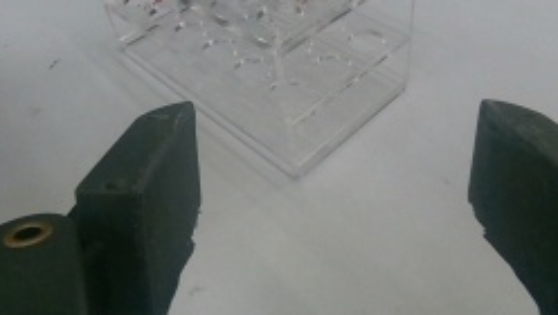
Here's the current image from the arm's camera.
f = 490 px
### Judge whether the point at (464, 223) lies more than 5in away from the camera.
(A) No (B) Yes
B

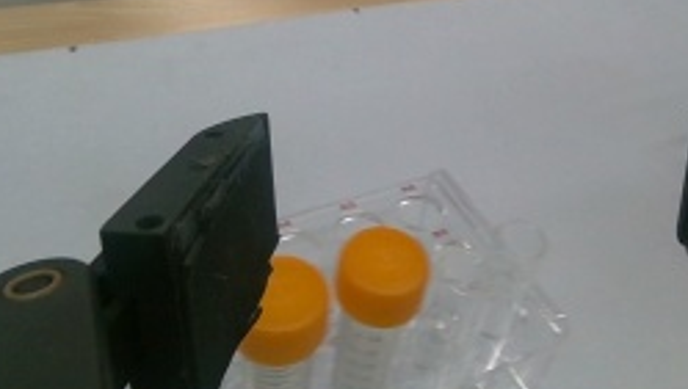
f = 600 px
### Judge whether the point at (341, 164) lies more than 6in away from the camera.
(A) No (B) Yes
B

